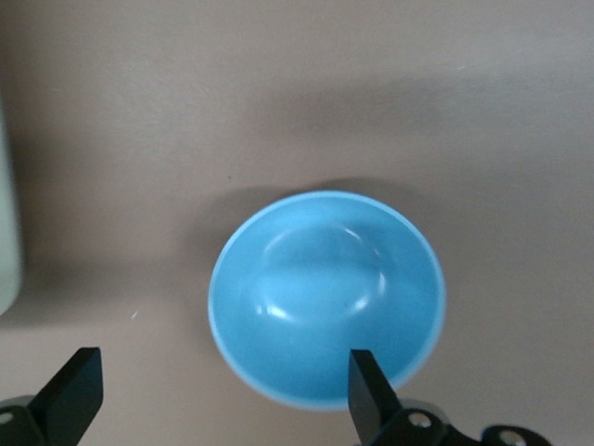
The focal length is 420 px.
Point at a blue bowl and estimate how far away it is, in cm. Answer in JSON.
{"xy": [326, 275], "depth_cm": 27.0}
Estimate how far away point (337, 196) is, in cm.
24.1
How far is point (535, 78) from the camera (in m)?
0.251
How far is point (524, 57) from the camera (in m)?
0.248
